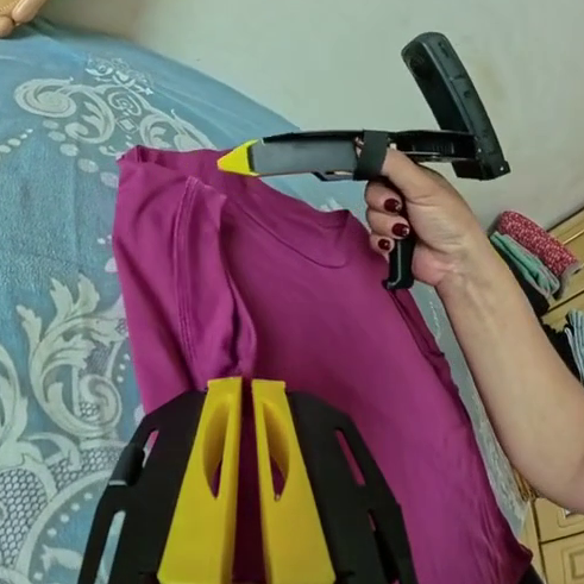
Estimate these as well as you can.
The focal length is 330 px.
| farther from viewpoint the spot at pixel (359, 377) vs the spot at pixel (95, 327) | The spot at pixel (359, 377). |
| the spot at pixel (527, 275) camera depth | 55 inches. |
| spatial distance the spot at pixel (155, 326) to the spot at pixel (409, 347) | 19 inches. |
